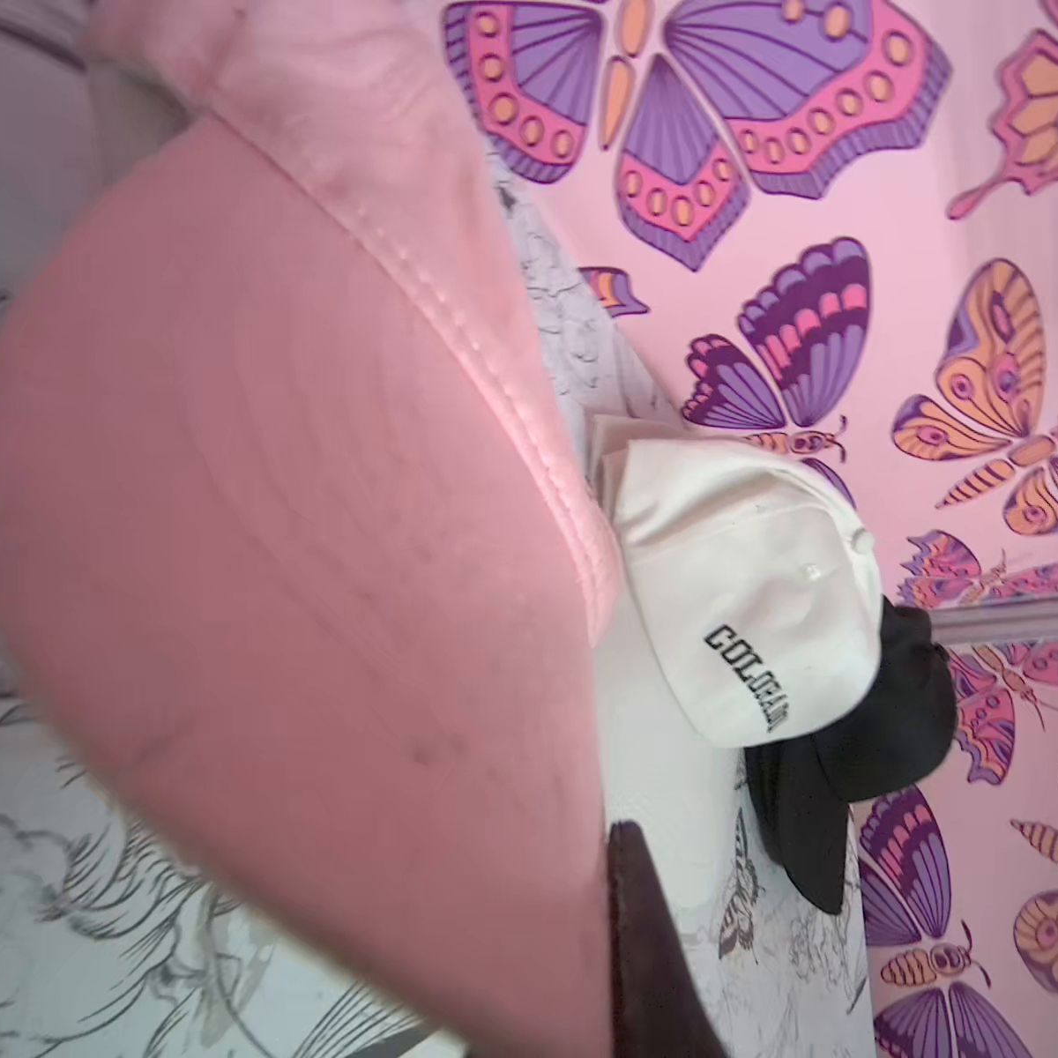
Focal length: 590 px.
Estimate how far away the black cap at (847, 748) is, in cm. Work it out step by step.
Real span: about 19.4 cm
Edges: (773, 859), (930, 627)
Span in the image = sqrt((930 - 773)^2 + (859 - 627)^2) = 280 px
Distance from the camera = focal length * real span / span in the image = 590 * 19.4 / 280 = 40.9 cm
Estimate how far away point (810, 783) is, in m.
0.442
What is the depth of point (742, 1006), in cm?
36.7
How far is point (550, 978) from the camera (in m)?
0.063
